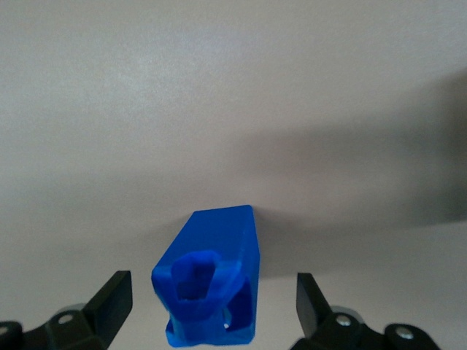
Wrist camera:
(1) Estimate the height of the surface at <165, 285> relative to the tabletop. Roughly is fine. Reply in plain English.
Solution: Its height is 9 centimetres.
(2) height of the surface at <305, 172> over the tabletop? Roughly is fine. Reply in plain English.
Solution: Its height is 0 centimetres.
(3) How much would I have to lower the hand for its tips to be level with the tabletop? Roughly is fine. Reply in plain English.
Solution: I'd estimate 6 centimetres.
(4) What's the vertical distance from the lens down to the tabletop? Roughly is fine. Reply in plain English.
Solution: The camera is at 20 centimetres.
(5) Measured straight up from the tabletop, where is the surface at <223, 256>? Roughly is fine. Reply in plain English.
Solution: Its height is 7 centimetres.
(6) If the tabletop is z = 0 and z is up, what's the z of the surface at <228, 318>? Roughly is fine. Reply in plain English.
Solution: It's 8 centimetres up.
